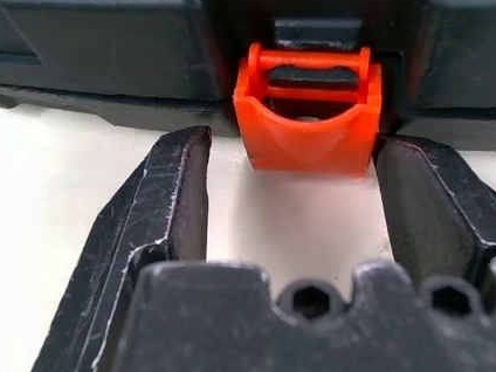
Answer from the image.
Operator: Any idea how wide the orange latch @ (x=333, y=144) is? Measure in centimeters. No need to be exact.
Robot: 3 centimeters
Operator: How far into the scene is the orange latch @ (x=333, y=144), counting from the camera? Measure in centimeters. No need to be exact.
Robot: 9 centimeters
